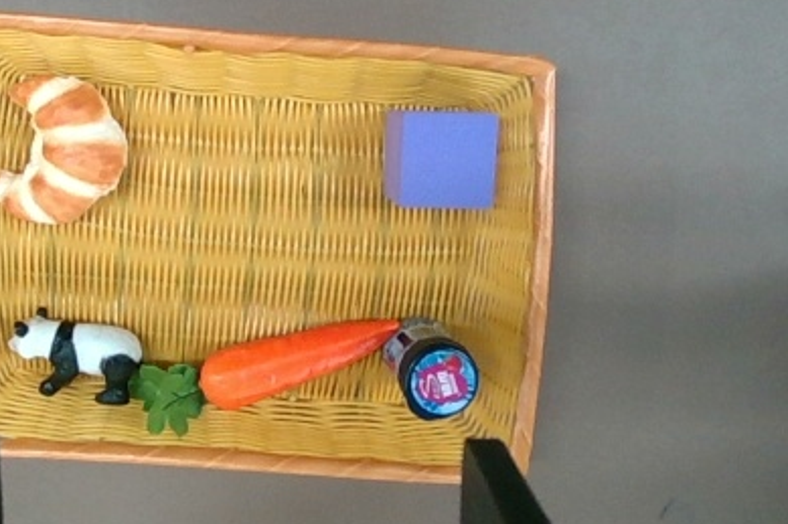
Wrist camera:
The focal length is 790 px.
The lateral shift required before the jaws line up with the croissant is 118 mm left.
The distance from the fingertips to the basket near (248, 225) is 394 mm.
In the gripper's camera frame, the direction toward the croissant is up.
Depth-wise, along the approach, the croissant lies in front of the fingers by 340 mm.
